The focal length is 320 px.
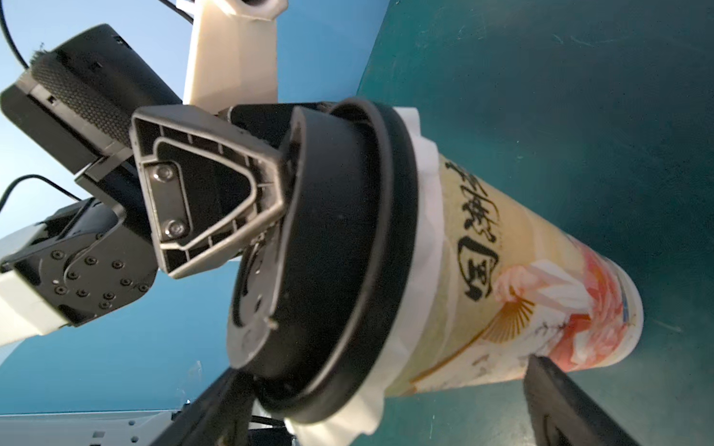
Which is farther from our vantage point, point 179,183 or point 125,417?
point 125,417

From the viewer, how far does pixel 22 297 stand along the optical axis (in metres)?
0.243

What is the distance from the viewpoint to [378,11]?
0.589m

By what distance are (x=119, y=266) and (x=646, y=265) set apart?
12.91 inches

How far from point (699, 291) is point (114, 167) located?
1.062 feet

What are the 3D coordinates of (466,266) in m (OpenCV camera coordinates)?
(0.032, 0.012, 0.093)

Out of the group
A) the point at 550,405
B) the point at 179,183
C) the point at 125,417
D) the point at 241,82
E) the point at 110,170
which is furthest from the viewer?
the point at 125,417

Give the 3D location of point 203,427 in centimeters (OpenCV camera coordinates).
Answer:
(-3.7, 4.6, 8.4)

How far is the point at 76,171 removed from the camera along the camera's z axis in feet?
0.706

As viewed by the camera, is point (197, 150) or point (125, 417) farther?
point (125, 417)

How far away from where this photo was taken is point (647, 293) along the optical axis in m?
0.158

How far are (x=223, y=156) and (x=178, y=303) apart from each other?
0.689 metres

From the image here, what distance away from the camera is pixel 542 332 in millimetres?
115

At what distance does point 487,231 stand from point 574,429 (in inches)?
2.01

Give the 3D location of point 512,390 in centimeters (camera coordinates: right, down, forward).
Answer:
(10.4, 10.3, 21.1)

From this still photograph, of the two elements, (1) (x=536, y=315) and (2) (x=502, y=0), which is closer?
(1) (x=536, y=315)

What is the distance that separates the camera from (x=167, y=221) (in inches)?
5.68

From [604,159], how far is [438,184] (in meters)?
0.168

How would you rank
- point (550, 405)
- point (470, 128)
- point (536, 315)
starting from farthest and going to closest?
point (470, 128) → point (536, 315) → point (550, 405)

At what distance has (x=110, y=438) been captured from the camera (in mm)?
355

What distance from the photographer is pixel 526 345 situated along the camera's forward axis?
11.3 centimetres

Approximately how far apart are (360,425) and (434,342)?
1.11 inches

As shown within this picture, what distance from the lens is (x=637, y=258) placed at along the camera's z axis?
16.4 centimetres
